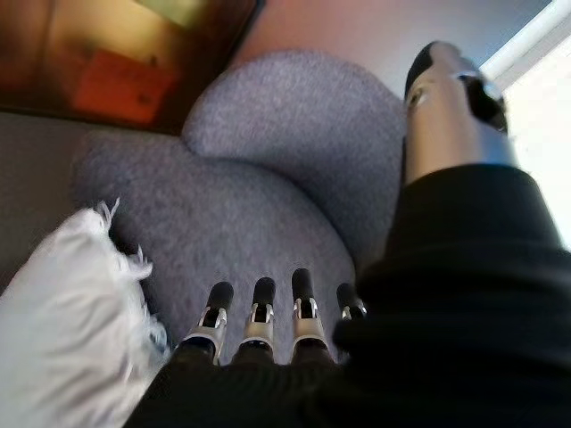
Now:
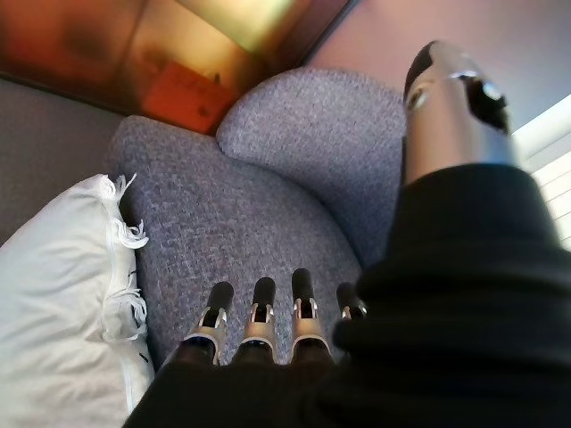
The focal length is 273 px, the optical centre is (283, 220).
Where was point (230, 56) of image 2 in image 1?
[163, 34]
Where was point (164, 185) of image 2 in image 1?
[152, 205]
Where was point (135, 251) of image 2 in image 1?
[140, 280]
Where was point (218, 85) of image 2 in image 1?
[155, 67]
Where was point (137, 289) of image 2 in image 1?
[153, 315]
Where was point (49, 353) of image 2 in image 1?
[95, 406]
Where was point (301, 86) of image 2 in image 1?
[262, 73]
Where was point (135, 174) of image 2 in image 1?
[117, 199]
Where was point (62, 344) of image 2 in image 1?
[106, 392]
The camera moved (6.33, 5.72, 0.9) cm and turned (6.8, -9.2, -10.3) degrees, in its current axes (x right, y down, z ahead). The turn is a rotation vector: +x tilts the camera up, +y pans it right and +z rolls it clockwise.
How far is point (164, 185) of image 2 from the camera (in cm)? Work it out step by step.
In image 1: (152, 205)
Lens distortion: small
With the camera's turn undone = (152, 205) rotated by (-6.8, 9.2, 10.3) degrees = (204, 219)
Parallax in x = 204 - 164 = 40 px
Pixels from centre = 204 - 283 = -79 px
Depth = (focal length * move right - pixels from centre * move ahead) / parallax = (273 * 6.33 - (-79) * 0.9) / 40 = (1728.09 - (-71.1)) / 40 = 1799.19 / 40 = 45.0 cm
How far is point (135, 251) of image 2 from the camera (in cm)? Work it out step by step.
In image 1: (140, 280)
Lens distortion: small
With the camera's turn undone = (140, 280) rotated by (-6.8, 9.2, 10.3) degrees = (178, 287)
Parallax in x = 178 - 135 = 43 px
Pixels from centre = 178 - 283 = -105 px
Depth = (focal length * move right - pixels from centre * move ahead) / parallax = (273 * 6.33 - (-105) * 0.9) / 43 = (1728.09 - (-94.5)) / 43 = 1822.59 / 43 = 42.4 cm
